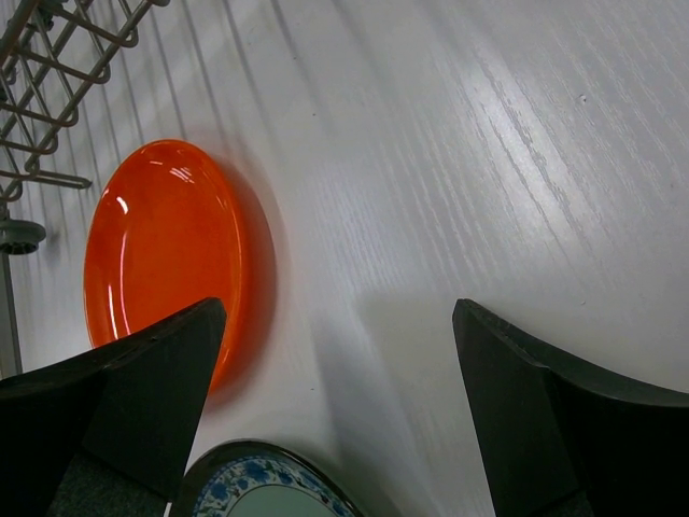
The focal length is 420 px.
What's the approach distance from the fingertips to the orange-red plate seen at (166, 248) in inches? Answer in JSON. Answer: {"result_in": 3.1}
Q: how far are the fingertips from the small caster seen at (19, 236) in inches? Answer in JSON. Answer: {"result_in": 11.7}
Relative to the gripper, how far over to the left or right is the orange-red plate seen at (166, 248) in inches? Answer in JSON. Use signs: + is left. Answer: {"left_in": 4.1}
